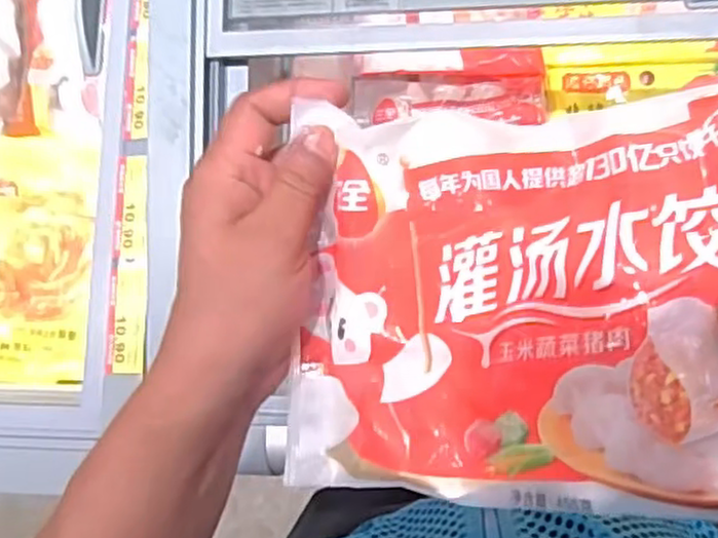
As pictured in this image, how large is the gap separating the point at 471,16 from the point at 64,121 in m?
0.514

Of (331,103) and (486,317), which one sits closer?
(486,317)

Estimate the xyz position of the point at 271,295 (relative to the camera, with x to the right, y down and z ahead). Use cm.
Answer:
(-3.7, 1.1, 32.0)

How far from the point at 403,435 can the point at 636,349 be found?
0.115 metres

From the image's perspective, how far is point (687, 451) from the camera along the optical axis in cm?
25.9

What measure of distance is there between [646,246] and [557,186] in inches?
1.87

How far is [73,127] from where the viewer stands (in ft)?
3.090

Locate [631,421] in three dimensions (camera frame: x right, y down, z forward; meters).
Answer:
(0.106, 0.060, 0.269)

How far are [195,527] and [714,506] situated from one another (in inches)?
8.88

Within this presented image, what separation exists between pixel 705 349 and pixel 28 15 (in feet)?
3.185

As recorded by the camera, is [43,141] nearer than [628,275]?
No

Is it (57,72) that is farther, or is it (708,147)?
(57,72)

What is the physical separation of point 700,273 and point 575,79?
698mm

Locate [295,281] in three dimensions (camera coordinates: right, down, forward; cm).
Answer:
(-2.7, 0.6, 32.8)

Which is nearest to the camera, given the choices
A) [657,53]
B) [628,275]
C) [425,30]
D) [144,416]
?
[628,275]

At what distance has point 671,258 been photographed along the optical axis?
26.2cm

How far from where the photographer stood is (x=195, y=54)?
63.5 centimetres

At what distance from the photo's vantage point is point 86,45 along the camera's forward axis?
0.724 m

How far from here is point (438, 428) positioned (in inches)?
12.45

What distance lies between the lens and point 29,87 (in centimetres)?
94.1

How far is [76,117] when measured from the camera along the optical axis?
94.7cm

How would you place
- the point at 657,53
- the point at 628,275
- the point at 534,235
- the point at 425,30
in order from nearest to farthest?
the point at 628,275
the point at 534,235
the point at 425,30
the point at 657,53

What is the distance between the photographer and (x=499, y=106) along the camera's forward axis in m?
0.889
